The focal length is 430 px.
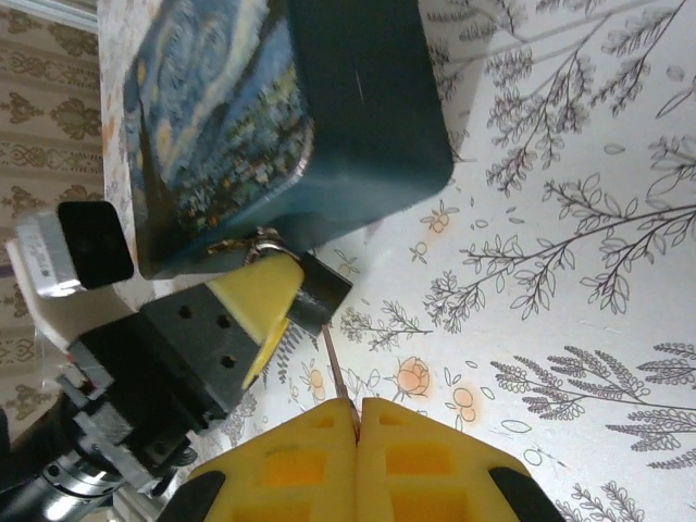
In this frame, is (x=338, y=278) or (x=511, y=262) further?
(x=338, y=278)

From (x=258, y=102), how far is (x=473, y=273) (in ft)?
0.332

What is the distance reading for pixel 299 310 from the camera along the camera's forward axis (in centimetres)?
19.9

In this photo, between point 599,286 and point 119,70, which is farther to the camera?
point 119,70

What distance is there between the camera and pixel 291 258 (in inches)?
7.71

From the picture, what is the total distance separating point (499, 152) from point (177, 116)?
0.468 ft

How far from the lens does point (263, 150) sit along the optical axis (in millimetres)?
139

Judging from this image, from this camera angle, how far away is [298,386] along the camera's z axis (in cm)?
25.6

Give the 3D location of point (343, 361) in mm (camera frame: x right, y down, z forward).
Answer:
(-4, 54, 226)

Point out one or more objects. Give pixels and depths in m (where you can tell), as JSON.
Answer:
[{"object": "tiny black padlock", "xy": [323, 291], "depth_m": 0.198}, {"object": "blue starry-painting box", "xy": [283, 120], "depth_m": 0.130}, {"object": "thin key", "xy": [334, 363]}]

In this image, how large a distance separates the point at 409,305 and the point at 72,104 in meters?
0.722

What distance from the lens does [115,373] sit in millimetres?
171

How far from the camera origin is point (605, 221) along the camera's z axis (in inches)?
5.20

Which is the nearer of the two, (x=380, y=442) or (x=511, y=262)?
(x=380, y=442)

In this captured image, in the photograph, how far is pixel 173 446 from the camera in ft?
0.597

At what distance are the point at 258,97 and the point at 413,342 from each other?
0.119m

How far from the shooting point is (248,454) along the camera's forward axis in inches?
2.71

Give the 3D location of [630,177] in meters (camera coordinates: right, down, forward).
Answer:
(0.084, -0.025, 0.127)
